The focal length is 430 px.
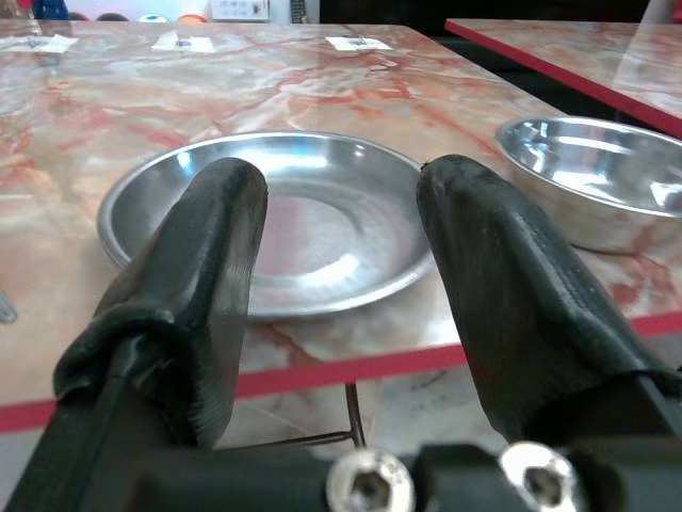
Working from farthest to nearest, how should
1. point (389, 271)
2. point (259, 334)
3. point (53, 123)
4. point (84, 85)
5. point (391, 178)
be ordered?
point (84, 85)
point (53, 123)
point (391, 178)
point (389, 271)
point (259, 334)

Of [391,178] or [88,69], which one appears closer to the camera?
[391,178]

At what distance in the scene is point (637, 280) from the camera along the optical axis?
0.234 metres

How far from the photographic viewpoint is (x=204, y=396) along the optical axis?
0.208ft

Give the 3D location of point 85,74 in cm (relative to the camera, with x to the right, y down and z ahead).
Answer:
(-30.7, -21.3, 51.8)

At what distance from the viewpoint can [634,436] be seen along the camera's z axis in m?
0.059

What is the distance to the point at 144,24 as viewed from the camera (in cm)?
83.2

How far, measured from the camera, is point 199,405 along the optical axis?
0.210 ft

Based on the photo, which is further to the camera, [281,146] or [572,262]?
[281,146]

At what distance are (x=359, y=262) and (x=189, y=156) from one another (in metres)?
0.130

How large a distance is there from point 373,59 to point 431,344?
584 mm

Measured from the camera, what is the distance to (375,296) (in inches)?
7.58

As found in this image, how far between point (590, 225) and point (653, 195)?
0.292 feet

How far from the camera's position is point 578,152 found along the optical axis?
304 millimetres

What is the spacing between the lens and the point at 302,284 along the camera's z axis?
214mm

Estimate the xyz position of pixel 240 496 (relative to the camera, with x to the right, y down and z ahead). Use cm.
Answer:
(-1.0, 2.6, 4.4)

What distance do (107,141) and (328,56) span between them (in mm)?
421

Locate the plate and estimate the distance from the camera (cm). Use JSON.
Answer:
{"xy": [310, 224], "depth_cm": 25.7}
